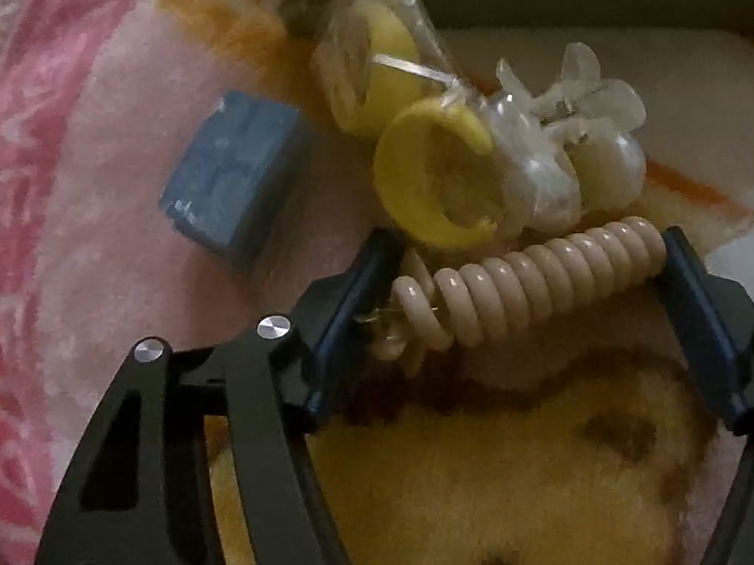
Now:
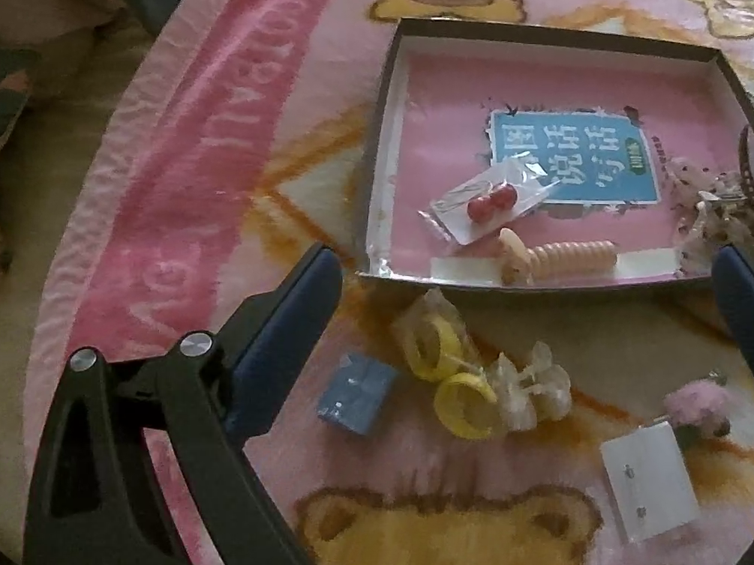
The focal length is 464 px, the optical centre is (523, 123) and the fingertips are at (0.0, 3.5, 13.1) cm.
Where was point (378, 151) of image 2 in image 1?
out of view
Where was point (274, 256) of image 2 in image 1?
[168, 9]
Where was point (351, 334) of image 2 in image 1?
[252, 88]
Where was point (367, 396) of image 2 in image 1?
[241, 168]
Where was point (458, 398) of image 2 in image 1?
[419, 160]
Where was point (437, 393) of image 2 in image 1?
[376, 153]
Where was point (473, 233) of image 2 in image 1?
out of view
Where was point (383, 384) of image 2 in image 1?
[273, 142]
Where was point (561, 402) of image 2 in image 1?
[627, 162]
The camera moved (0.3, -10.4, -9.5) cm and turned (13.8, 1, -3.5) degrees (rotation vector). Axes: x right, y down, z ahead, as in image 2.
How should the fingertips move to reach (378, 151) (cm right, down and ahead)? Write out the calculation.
Same point in image 1: out of view, so can't triangulate
Depth ≈ 29.7 cm
Right of the camera ≈ -9.6 cm
Down from the camera ≈ 1.9 cm
From the fingertips = (right, down, depth) − fingertips = (-9.6, 1.9, 29.7) − (0.0, 3.5, 13.1) = (-9.6, -1.6, 16.6) cm
Between the fingers? no
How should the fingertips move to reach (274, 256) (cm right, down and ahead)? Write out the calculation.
Same point in image 1: (168, 9)
Lens distortion: too large to triangulate
Depth ≈ 25.2 cm
Right of the camera ≈ -15.6 cm
Down from the camera ≈ 8.3 cm
From the fingertips = (right, down, depth) − fingertips = (-15.6, 8.3, 25.2) − (0.0, 3.5, 13.1) = (-15.6, 4.8, 12.1) cm
Between the fingers? no
